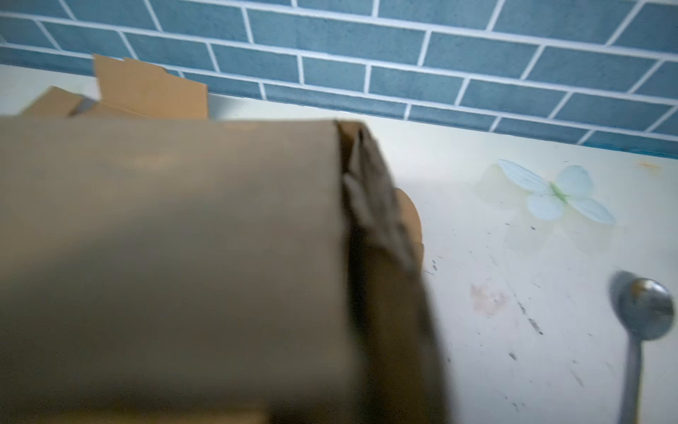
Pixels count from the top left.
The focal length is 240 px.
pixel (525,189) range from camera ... 26.6 centimetres
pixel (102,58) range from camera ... 27.9 centimetres
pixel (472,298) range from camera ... 19.4 centimetres
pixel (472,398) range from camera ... 15.8 centimetres
